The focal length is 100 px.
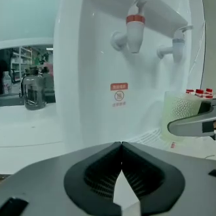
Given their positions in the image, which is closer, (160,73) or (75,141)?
(75,141)

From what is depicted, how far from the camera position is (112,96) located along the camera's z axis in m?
0.163

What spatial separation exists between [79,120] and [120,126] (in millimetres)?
93

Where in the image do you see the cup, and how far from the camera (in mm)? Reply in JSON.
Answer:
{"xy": [180, 114], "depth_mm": 156}

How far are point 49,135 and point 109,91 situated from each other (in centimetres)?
37.0

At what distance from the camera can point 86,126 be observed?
0.521ft

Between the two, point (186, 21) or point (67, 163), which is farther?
point (186, 21)

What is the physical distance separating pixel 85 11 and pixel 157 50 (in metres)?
0.157

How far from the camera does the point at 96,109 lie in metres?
0.158

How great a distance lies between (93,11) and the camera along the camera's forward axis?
10.1 cm

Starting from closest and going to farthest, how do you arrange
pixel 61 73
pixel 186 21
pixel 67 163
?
pixel 67 163
pixel 61 73
pixel 186 21

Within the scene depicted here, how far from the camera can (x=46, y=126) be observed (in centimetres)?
40.5

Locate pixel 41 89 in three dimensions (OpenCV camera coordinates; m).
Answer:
(-0.359, -0.086, 0.482)

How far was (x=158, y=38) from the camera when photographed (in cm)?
15.9

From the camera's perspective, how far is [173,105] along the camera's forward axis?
162 mm

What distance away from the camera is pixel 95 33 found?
11.6 centimetres

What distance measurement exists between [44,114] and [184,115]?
0.562m

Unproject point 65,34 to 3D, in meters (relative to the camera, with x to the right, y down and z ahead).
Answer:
(-0.046, -0.073, 0.081)
